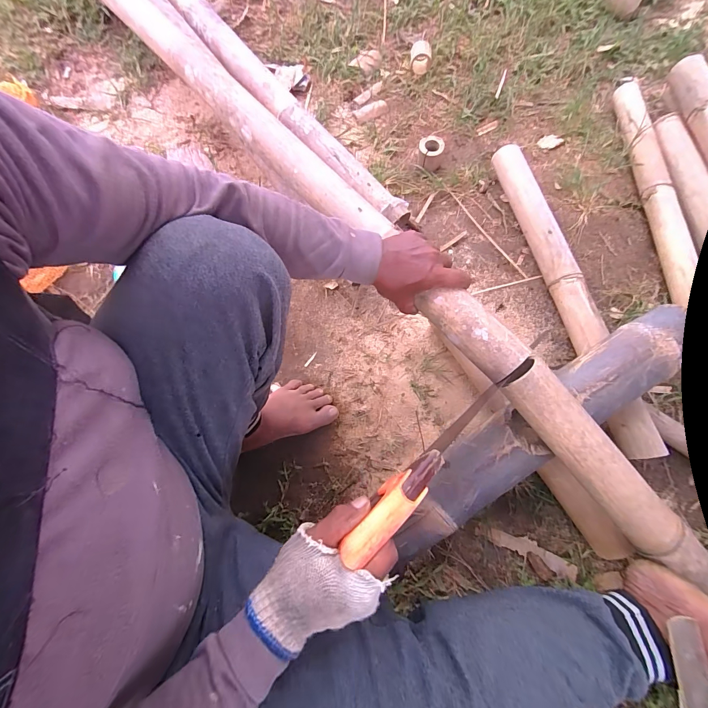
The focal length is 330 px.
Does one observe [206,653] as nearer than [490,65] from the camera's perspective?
Yes

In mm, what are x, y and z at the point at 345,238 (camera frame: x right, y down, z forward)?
(-11, -138, 391)

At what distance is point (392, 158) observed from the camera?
2.858 feet

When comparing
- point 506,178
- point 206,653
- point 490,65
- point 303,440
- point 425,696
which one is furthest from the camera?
point 490,65

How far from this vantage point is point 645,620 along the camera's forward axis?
398 mm

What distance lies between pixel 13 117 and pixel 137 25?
69.5 cm

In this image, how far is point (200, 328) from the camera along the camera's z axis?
10.54 inches

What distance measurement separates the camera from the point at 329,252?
0.385m

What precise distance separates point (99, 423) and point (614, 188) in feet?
3.574

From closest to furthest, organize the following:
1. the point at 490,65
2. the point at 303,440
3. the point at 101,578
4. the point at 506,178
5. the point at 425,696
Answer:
the point at 101,578 < the point at 425,696 < the point at 303,440 < the point at 506,178 < the point at 490,65

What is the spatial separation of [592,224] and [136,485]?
0.969 meters

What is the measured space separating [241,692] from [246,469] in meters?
0.369

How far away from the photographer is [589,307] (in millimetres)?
624

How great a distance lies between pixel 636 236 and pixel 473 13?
2.959ft

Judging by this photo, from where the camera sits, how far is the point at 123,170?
24.1 cm

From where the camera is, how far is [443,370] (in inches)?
25.33

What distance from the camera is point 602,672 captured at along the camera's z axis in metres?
0.361

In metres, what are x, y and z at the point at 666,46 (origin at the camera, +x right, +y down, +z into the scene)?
(0.962, -0.945, 1.002)

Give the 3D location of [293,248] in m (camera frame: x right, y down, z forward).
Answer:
(-0.069, -0.120, 0.370)

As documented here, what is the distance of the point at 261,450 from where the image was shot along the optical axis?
1.976 ft

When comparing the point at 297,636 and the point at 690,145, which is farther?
the point at 690,145

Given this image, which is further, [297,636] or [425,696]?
[425,696]

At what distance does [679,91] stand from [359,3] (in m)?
0.921
